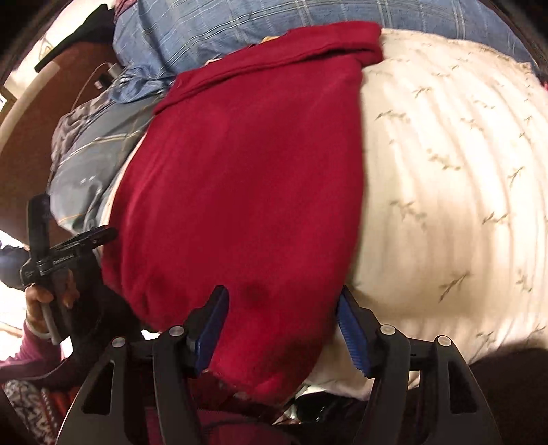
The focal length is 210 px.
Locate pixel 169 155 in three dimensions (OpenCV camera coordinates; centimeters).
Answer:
(-13.1, -9.4, 21.7)

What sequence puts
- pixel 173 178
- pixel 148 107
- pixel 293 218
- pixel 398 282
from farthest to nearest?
pixel 148 107, pixel 173 178, pixel 293 218, pixel 398 282

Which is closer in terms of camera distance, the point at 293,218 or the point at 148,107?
the point at 293,218

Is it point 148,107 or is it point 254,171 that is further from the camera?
point 148,107

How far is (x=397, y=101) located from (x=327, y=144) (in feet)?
0.258

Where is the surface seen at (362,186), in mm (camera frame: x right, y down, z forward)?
(55, -30, 126)

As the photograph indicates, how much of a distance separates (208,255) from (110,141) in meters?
0.483

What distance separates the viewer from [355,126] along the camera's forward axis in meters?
0.135

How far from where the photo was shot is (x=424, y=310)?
3.80 inches

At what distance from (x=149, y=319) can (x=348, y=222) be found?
0.627 ft

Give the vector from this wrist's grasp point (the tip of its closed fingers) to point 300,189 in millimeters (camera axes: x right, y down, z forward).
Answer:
(13, -66, 8)

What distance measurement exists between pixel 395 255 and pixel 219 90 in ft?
0.953

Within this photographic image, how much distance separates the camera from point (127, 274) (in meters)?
0.187

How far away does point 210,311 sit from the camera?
8.6 cm

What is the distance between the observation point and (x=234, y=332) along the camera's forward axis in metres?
0.122

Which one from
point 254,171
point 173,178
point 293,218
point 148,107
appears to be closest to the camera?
point 293,218

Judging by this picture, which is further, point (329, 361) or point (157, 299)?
point (157, 299)

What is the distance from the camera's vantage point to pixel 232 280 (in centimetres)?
13.4

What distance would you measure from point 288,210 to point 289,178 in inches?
0.97

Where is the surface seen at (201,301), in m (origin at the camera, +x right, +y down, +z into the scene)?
(-0.056, 0.049, 0.140)

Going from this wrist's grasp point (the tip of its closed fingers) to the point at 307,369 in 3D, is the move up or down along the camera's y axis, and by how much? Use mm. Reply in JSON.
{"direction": "down", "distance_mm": 45}

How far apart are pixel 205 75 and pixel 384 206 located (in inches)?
13.83

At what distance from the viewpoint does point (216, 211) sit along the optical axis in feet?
0.527

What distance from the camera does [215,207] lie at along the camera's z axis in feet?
0.532

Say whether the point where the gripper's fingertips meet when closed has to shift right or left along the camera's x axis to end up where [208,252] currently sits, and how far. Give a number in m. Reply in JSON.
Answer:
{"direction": "left", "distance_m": 0.053}

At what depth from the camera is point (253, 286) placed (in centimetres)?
12.6

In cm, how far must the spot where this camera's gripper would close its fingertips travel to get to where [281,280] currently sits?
1.4
